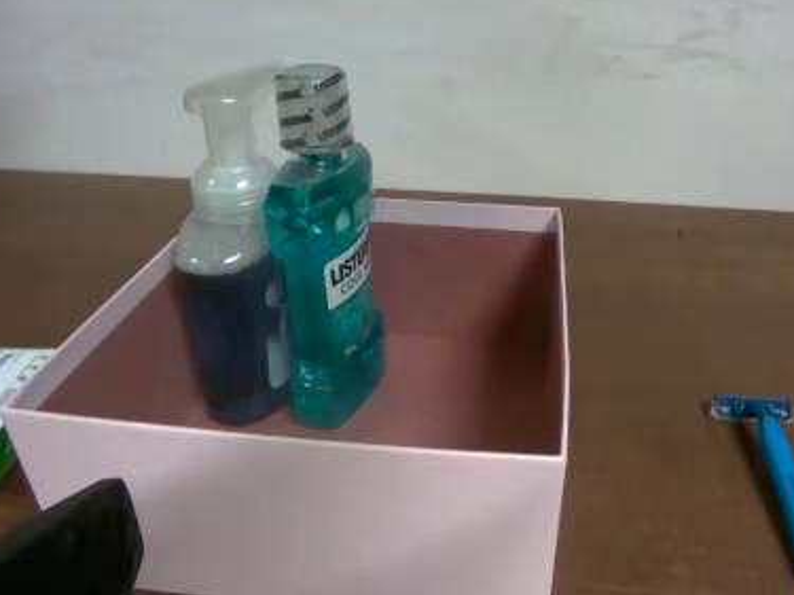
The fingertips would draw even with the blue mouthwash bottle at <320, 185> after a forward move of 214 millimetres.
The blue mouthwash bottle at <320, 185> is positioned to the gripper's left.
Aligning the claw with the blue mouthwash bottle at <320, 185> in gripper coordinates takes 66 millimetres to the left and 22 millimetres down.
